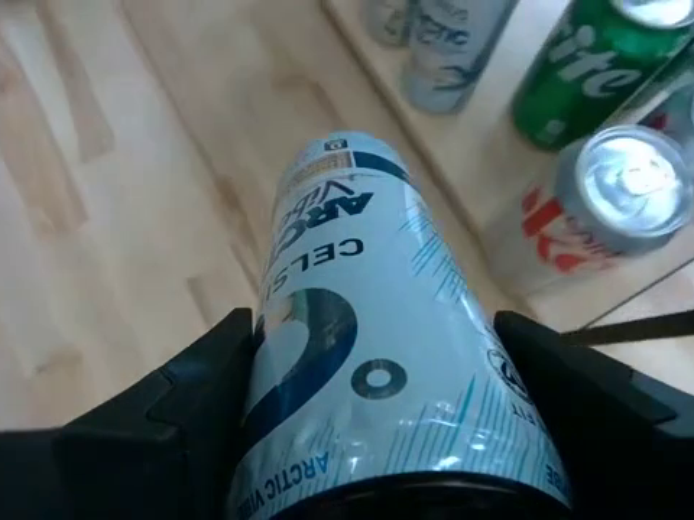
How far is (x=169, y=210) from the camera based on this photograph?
1.222 ft

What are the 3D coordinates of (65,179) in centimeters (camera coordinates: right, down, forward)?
(-22.6, -6.5, 37.6)

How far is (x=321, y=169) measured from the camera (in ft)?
0.466

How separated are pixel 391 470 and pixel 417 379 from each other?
0.049 ft

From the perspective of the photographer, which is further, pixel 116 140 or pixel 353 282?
pixel 116 140

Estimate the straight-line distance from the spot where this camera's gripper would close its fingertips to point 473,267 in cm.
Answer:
27.3

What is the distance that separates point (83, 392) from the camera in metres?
0.334

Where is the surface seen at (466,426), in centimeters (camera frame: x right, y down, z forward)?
(1.7, 2.3, 6.5)

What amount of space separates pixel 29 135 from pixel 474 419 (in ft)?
1.455

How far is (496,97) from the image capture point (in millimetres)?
355

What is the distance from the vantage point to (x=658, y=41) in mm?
235

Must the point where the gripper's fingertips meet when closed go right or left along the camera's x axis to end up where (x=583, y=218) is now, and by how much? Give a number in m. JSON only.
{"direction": "right", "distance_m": 0.095}

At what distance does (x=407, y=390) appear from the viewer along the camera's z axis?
69 mm

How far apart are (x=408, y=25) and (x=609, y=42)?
0.144 meters

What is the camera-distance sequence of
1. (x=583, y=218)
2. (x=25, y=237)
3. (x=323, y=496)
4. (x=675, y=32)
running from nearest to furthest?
(x=323, y=496) → (x=583, y=218) → (x=675, y=32) → (x=25, y=237)

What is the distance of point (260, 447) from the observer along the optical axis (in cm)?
7.2

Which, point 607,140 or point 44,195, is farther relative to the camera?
point 44,195

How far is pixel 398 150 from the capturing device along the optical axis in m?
0.392

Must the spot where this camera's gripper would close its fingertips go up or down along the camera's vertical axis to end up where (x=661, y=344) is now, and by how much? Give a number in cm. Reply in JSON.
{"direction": "down", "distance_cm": 4.7}

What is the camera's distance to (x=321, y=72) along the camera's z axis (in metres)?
0.409

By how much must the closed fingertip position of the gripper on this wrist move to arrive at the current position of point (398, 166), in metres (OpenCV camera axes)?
(0.006, -0.048, 0.044)

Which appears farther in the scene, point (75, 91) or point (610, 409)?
point (75, 91)

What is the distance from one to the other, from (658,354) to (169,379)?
389mm

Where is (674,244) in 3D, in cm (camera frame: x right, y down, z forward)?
(23.2, -1.1, 32.8)

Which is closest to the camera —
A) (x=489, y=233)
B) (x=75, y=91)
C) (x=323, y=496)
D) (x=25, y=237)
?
(x=323, y=496)

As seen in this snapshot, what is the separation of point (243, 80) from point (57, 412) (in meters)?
0.297

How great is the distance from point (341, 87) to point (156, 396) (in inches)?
14.98
